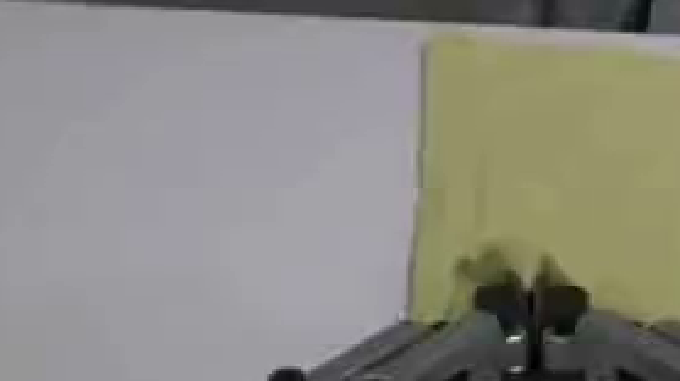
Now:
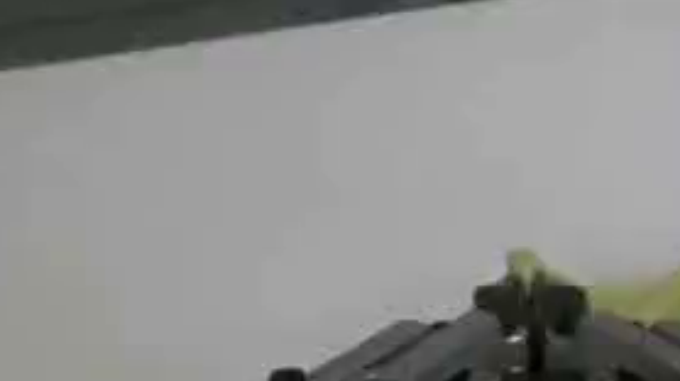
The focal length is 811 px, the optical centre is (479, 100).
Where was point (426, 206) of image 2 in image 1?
[405, 151]
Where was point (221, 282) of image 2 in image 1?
[237, 165]
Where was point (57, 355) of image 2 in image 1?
[111, 181]
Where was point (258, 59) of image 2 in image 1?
[319, 35]
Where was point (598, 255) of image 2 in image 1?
[520, 206]
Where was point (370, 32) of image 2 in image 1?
[414, 33]
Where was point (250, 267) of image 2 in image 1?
[261, 160]
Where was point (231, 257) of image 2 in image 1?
[250, 152]
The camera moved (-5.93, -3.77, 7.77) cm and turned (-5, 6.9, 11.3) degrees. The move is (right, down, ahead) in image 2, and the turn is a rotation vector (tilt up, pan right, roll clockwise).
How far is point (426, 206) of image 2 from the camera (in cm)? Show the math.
Match in image 1: (405, 151)
Lens distortion: small
With the camera's turn undone = (405, 151) rotated by (5, -6.9, -11.3) degrees = (311, 104)
Shift in x = 311 - 426 = -115 px
Pixels from centre = 311 - 479 = -168 px
Depth = (focal length · move right - pixels from centre · move ahead) / shift = (811 · (-5.93) - (-168) · 7.77) / (-115) = (-4809.23 - (-1305.36)) / (-115) = -3503.87 / (-115) = 30.5 cm
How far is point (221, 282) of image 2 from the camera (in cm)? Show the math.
Match in image 1: (237, 165)
Lens distortion: small
With the camera's turn undone = (237, 165) rotated by (5, -6.9, -11.3) degrees = (140, 153)
Shift in y = 153 - 282 = -129 px
Pixels from centre = 153 - 100 = 53 px
Depth = (focal length · move down - pixels from centre · move ahead) / shift = (811 · (-3.77) - 53 · 7.77) / (-129) = (-3057.47 - 411.81) / (-129) = -3469.28 / (-129) = 26.9 cm
